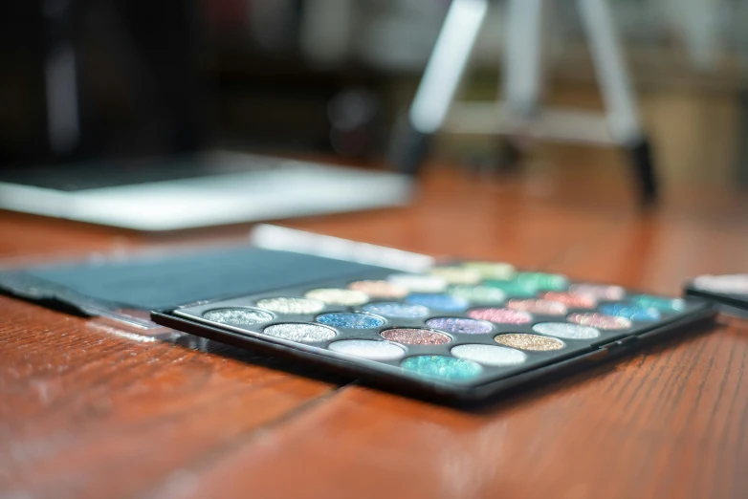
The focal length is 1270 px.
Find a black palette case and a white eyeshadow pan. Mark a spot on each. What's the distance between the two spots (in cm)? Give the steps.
Black palette case: at (442, 327), depth ≈ 48.7 cm
White eyeshadow pan: at (368, 349), depth ≈ 45.1 cm
Gap across the image ≈ 2.9 cm
Depth gap = 48.7 − 45.1 = 3.6 cm
Total distance = √(gap across the image² + depth gap²) = √(2.9² + 3.6²) = 4.6 cm
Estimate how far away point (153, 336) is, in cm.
48.8
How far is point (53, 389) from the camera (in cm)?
42.3
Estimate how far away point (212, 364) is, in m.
0.457
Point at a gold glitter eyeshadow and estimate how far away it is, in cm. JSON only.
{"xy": [530, 341], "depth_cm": 46.8}
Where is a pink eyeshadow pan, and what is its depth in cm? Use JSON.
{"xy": [572, 299], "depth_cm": 55.1}
